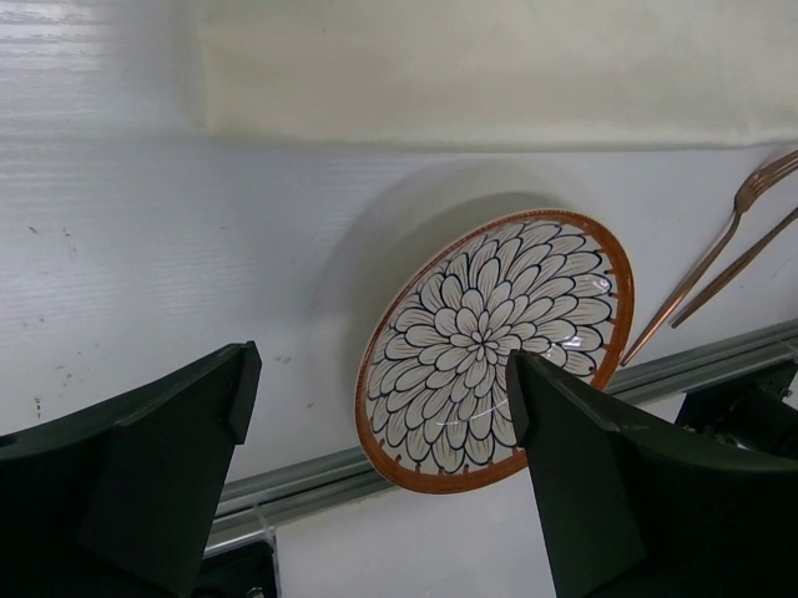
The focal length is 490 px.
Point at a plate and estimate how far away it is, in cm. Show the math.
Position in the image: (539, 280)
Endpoints: (374, 465), (607, 232)
Span in pixels = √((607 - 374)² + (465 - 232)²) = 330 px
True span ≈ 19.7 cm
Depth = focal length × true span / span in pixels = 490 × 19.7 / 330 = 29.3 cm
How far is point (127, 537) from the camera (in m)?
0.086
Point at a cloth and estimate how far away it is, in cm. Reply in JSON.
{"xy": [496, 75], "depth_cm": 24.9}
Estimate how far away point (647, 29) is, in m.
0.275
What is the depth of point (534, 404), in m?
0.128
